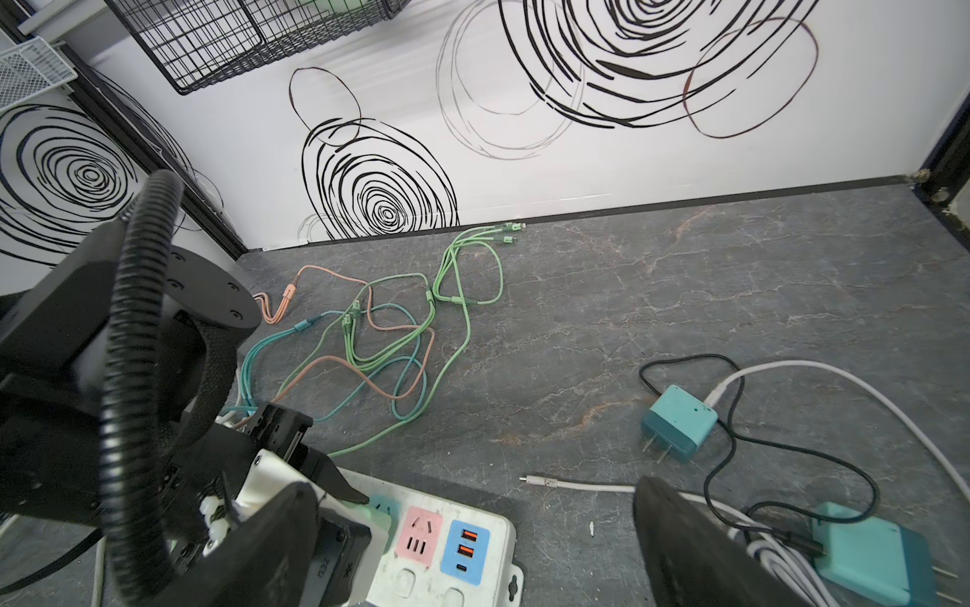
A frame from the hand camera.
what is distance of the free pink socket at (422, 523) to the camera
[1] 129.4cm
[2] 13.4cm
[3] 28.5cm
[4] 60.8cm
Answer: 3
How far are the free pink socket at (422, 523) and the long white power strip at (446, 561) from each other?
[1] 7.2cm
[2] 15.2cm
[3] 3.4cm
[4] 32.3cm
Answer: 3
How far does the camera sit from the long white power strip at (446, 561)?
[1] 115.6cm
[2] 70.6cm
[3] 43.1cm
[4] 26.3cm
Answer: 4
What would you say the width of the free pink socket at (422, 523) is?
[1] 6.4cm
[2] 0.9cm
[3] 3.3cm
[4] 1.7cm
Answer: 3
